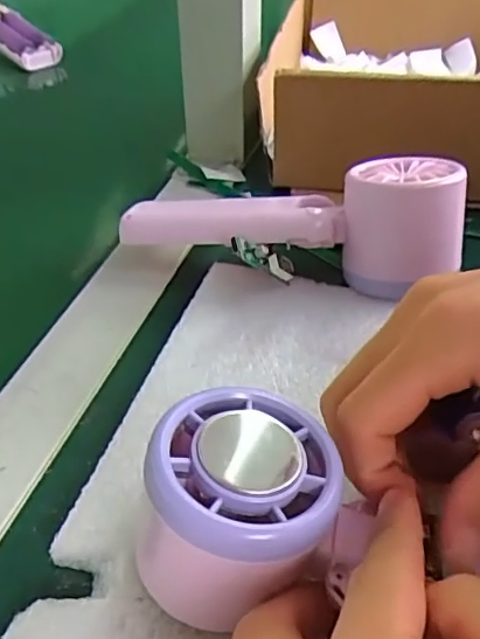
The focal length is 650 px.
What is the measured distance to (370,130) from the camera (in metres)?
0.383

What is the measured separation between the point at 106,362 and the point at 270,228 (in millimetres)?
101

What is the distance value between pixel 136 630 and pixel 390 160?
0.244 meters

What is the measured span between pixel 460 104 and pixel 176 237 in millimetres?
170

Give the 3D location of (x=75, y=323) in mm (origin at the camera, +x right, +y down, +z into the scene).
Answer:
(-81, 2, 322)

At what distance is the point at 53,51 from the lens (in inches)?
23.72

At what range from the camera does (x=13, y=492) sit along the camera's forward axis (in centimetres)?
24.7

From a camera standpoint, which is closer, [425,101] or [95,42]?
[425,101]

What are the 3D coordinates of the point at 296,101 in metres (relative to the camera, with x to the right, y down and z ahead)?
(0.031, -0.120, 0.377)

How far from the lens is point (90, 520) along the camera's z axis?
22.4 centimetres

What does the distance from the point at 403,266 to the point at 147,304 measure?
0.128 metres

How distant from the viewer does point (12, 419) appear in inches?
10.83

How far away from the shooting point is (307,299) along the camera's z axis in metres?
0.321

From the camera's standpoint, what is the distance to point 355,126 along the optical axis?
0.383 m

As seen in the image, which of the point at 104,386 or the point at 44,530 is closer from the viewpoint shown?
the point at 44,530

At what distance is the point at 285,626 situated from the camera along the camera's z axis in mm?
162

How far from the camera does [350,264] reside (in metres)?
0.323

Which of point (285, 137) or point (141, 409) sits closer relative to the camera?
point (141, 409)

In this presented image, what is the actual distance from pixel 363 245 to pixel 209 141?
0.575ft

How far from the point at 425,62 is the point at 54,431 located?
367mm

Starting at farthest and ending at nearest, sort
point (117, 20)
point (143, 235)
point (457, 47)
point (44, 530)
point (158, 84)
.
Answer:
point (158, 84) → point (117, 20) → point (457, 47) → point (143, 235) → point (44, 530)

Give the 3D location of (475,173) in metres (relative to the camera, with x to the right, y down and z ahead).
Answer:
(0.136, -0.083, 0.392)

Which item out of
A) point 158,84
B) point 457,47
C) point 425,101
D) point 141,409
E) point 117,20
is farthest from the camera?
point 158,84
